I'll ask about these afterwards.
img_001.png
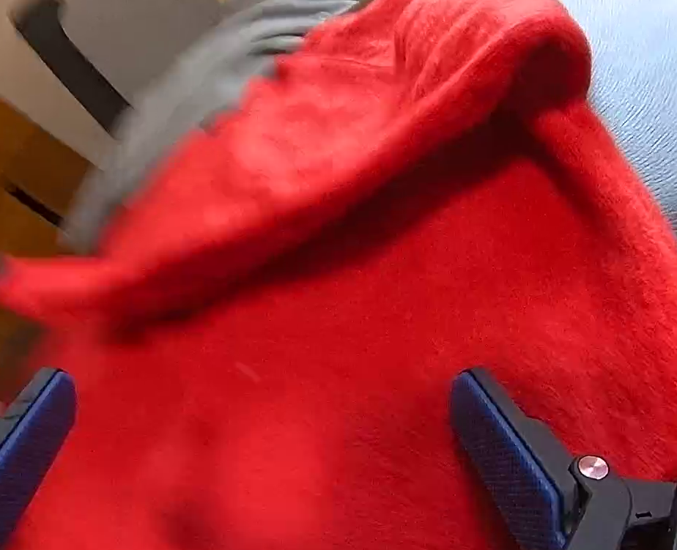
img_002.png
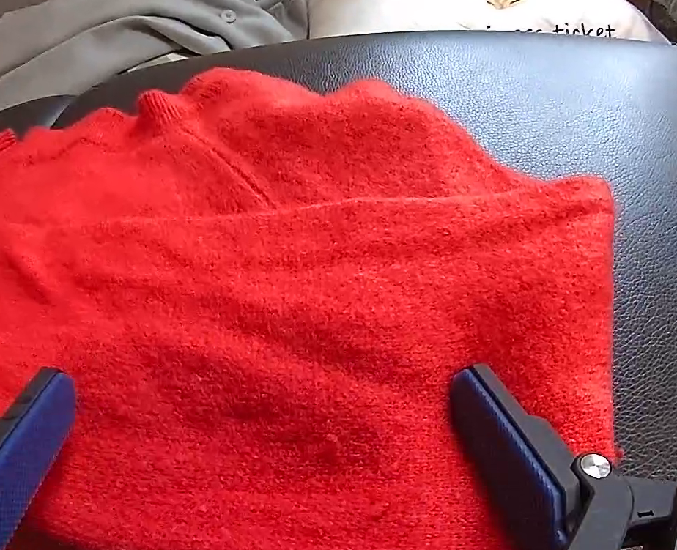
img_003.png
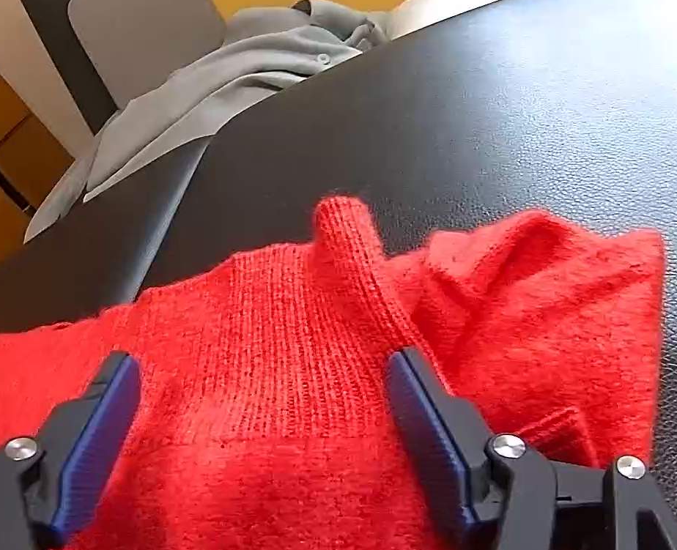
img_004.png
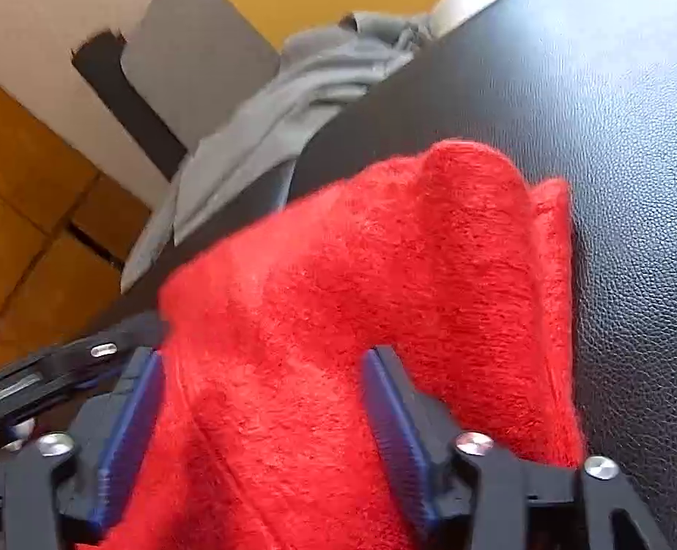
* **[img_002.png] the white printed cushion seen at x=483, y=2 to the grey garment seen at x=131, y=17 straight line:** 440 mm
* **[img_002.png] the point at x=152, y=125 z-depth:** 197 mm
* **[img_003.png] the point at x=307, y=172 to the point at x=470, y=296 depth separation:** 156 mm
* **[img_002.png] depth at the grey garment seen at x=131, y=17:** 459 mm
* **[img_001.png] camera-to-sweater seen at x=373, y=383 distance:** 148 mm
